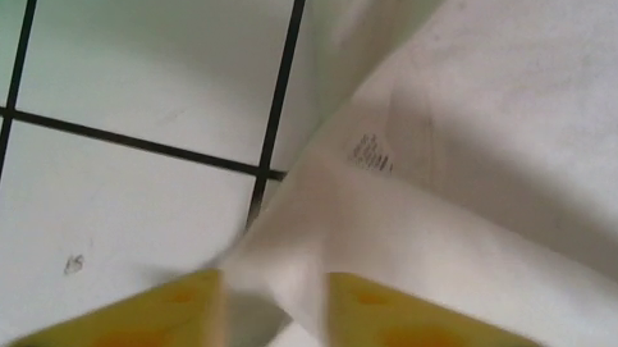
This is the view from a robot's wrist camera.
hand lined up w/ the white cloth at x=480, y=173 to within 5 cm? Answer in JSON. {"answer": false}
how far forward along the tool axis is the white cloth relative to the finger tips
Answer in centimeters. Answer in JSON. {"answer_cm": 7.7}
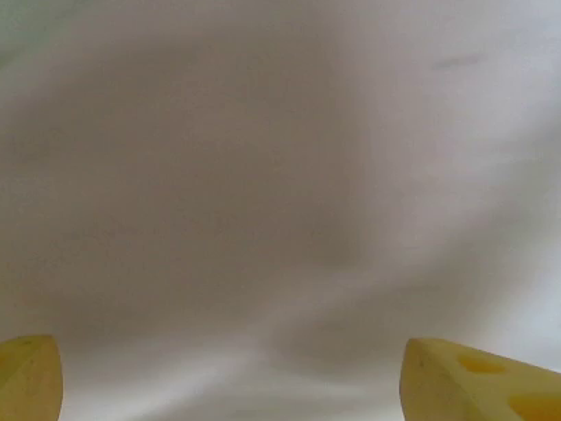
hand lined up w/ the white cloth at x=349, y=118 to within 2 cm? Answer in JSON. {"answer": false}
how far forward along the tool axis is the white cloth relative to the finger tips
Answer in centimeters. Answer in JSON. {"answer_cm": 4.4}
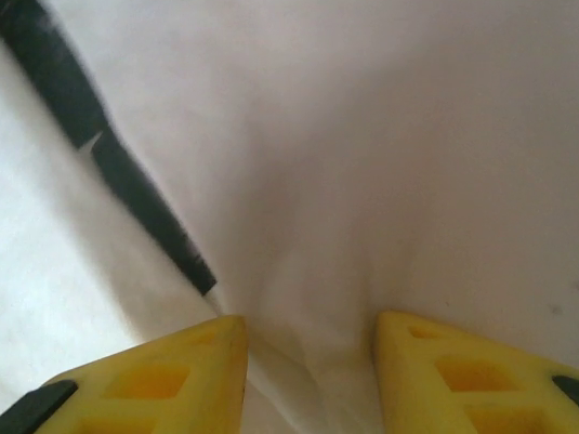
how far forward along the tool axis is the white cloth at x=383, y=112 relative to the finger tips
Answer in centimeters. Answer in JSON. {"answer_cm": 1.5}
